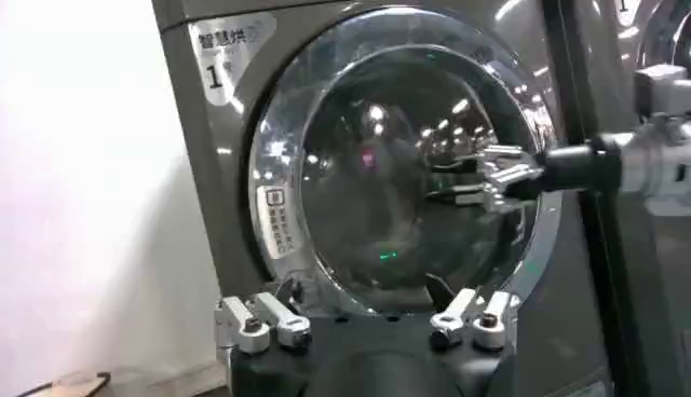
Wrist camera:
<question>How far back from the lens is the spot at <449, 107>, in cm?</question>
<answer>approx. 61.7 centimeters</answer>
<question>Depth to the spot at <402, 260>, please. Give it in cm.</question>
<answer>approx. 62.5 centimeters</answer>
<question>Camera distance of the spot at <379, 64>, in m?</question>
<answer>approx. 0.565 meters</answer>
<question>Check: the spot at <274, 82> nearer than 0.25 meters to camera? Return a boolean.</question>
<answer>false</answer>
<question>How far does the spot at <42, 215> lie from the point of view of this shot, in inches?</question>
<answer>approx. 43.7 inches</answer>
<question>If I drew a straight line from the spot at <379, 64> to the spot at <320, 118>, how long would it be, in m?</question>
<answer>approx. 0.127 meters</answer>
